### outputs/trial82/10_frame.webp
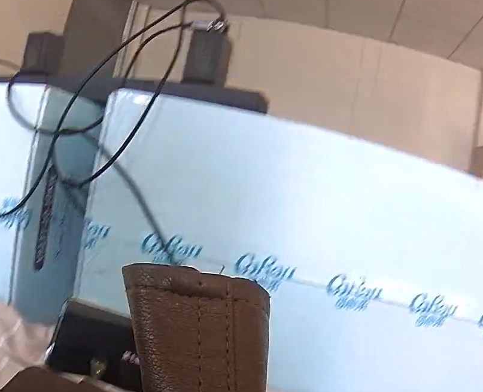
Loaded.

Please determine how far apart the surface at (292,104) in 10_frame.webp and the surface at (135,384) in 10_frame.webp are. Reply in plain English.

The surface at (135,384) in 10_frame.webp lies at a distance from the surface at (292,104) in 10_frame.webp of about 397.8 cm.

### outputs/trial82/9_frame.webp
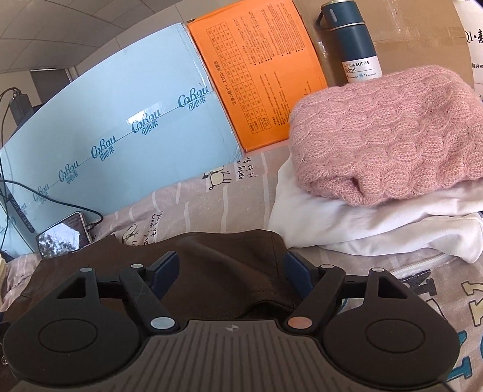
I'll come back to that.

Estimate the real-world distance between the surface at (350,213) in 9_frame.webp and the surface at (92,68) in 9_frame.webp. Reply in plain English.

As the crow flies, the surface at (350,213) in 9_frame.webp to the surface at (92,68) in 9_frame.webp is 42.4 cm.

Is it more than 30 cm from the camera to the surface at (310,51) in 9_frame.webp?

Yes

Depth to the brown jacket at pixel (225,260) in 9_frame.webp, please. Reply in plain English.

Looking through the camera, the brown jacket at pixel (225,260) in 9_frame.webp is about 15.2 cm away.

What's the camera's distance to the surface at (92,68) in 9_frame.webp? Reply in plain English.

From where the picture was taken, the surface at (92,68) in 9_frame.webp is about 29.0 cm away.

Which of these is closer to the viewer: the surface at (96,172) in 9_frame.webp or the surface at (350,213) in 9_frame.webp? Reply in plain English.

Between the surface at (96,172) in 9_frame.webp and the surface at (350,213) in 9_frame.webp, the one that comes first in depth is the surface at (350,213) in 9_frame.webp.

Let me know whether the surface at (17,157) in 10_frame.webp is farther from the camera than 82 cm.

No

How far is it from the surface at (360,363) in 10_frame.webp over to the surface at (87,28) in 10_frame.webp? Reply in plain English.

Measured in 3D, the distance from the surface at (360,363) in 10_frame.webp to the surface at (87,28) in 10_frame.webp is 382.5 cm.

